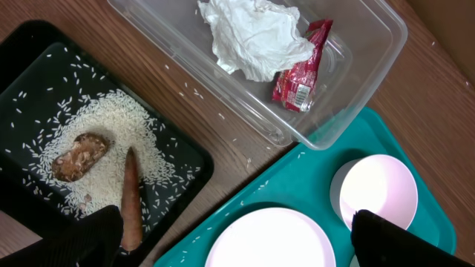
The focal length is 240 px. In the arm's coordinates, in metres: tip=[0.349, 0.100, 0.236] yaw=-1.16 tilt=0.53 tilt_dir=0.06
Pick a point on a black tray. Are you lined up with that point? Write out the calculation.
Black tray: at (32, 73)
Where the gripper would land: (202, 164)
Gap right in the picture ≈ -0.209 m
Gap up in the picture ≈ 0.112 m
Picture right, in the arm's axes = (cos(yaw), sin(yaw)) = (cos(-1.16), sin(-1.16)) = (0.399, -0.917)
Picture up, in the arm's axes = (-sin(yaw), cos(yaw)) = (0.917, 0.399)
Move = gap right × picture right + gap up × picture up = -0.209 × (0.399, -0.917) + 0.112 × (0.917, 0.399) = (0.019, 0.236) m
Goal = tip + move = (0.349, 0.100) + (0.019, 0.236) = (0.368, 0.336) m
Distance to move = √(0.019² + 0.236²) = 0.237 m
Lined up (within 0.02 m)? 0.237 ≥ 0.02, so no
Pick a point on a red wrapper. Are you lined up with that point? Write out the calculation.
Red wrapper: at (294, 88)
Where the gripper would land: (202, 164)
Gap right in the picture ≈ 0.122 m
Gap up in the picture ≈ 0.106 m
Picture right, in the arm's axes = (cos(yaw), sin(yaw)) = (cos(-1.16), sin(-1.16)) = (0.399, -0.917)
Picture up, in the arm's axes = (-sin(yaw), cos(yaw)) = (0.917, 0.399)
Move = gap right × picture right + gap up × picture up = 0.122 × (0.399, -0.917) + 0.106 × (0.917, 0.399) = (0.146, -0.070) m
Goal = tip + move = (0.349, 0.100) + (0.146, -0.070) = (0.495, 0.030) m
Distance to move = √(0.146² + (-0.070)²) = 0.162 m
Lined up (within 0.02 m)? 0.162 ≥ 0.02, so no
